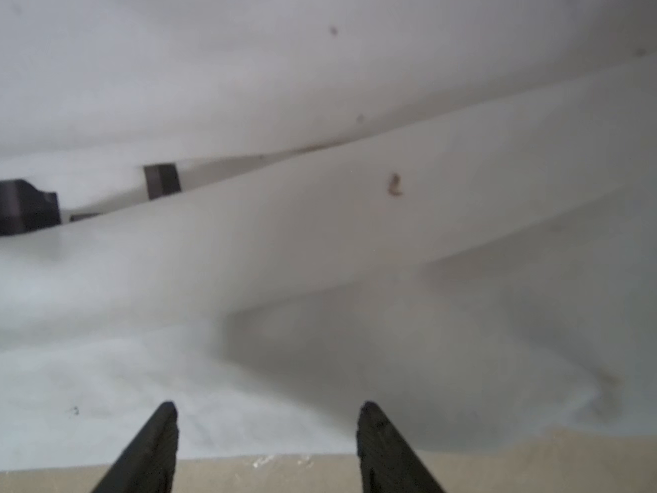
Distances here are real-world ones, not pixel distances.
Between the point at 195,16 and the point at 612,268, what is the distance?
145 mm

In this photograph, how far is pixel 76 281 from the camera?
96 mm

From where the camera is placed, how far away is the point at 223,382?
0.118 metres

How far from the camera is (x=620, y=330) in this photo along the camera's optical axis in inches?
4.88

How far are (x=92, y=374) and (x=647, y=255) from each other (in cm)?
18.9

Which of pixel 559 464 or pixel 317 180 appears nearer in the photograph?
pixel 317 180

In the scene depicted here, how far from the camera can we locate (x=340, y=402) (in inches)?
4.82

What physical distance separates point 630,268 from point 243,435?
5.39 inches

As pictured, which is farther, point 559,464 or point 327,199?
point 559,464

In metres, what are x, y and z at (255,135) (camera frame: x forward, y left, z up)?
(0.101, 0.023, 0.032)

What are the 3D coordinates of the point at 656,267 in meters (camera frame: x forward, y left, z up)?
(0.123, -0.098, -0.006)

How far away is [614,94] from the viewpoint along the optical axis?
110 millimetres

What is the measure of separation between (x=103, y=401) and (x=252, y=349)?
0.061 meters

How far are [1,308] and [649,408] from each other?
0.213 m

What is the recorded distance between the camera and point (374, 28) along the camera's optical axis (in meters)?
0.099

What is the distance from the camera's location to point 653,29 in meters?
0.110

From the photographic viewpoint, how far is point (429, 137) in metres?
0.106

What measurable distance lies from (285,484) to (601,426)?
0.355 ft

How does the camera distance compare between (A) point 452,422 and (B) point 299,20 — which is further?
(A) point 452,422

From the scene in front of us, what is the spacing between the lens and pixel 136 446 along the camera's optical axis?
71mm

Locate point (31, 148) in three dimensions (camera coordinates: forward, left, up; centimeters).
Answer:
(9.5, 9.8, 3.0)
